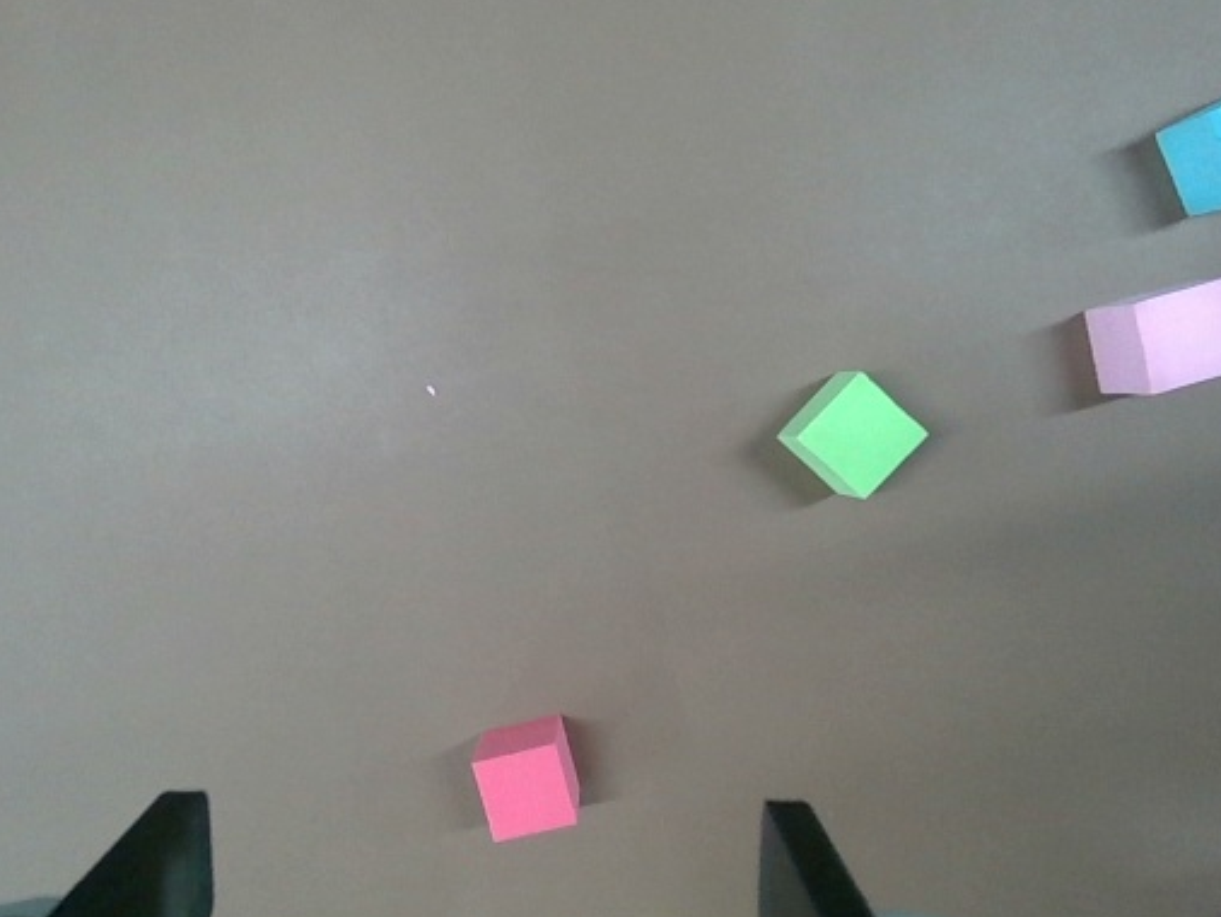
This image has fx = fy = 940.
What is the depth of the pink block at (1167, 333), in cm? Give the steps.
Actual size ≈ 6.1 cm
Endpoints: (1158, 293), (1181, 386)
Size in the image = √((1181 − 1158)² + (386 − 293)²) = 96 px
Depth = focal length × actual size ÷ size in the image = 940 × 6.1 ÷ 96 = 59.7 cm
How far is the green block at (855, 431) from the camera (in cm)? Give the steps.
Actual size ≈ 6.6 cm
Endpoints: (816, 474), (888, 397)
Size in the image = √((888 − 816)² + (474 − 397)²) = 105 px
Depth = focal length × actual size ÷ size in the image = 940 × 6.6 ÷ 105 = 59.1 cm
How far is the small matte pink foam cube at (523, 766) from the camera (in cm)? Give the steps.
Actual size ≈ 7.3 cm
Endpoints: (514, 727), (538, 830)
Size in the image = √((538 − 514)² + (830 − 727)²) = 106 px
Depth = focal length × actual size ÷ size in the image = 940 × 7.3 ÷ 106 = 64.7 cm
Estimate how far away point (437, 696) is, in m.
0.69
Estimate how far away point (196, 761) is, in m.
0.71
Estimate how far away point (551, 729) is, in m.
0.67
